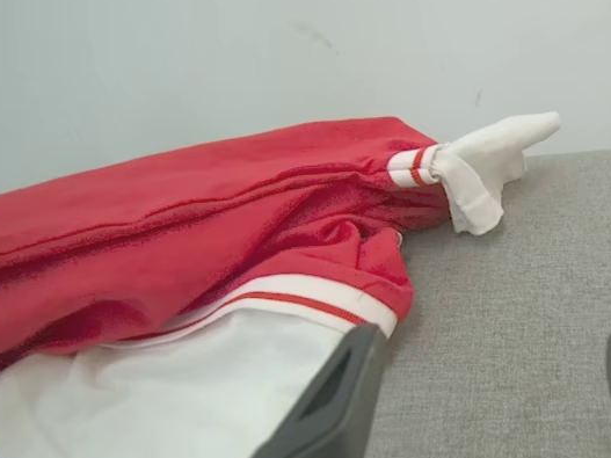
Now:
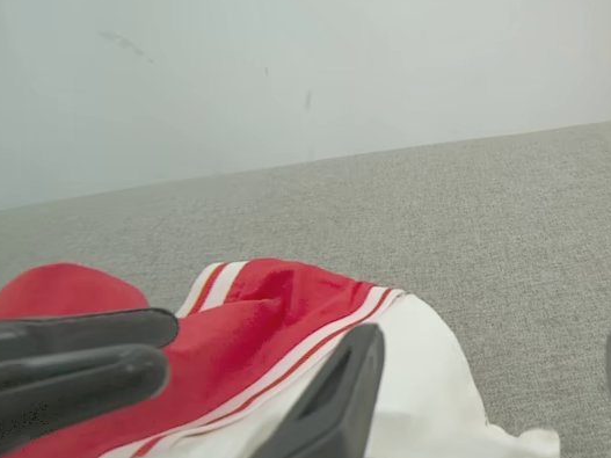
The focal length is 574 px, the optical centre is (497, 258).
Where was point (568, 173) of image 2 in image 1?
out of view
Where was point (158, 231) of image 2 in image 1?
hidden
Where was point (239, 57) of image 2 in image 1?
[417, 51]
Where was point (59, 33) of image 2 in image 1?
[257, 22]
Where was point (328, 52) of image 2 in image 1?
[504, 49]
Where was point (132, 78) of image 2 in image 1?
[317, 68]
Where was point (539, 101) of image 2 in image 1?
out of view
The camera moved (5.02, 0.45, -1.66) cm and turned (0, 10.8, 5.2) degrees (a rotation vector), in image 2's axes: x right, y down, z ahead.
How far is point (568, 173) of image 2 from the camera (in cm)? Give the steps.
Match in image 1: out of view, so can't triangulate
Estimated depth ≈ 35.0 cm
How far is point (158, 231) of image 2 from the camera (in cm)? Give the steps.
Match in image 1: hidden, so can't triangulate
Estimated depth ≈ 32.8 cm
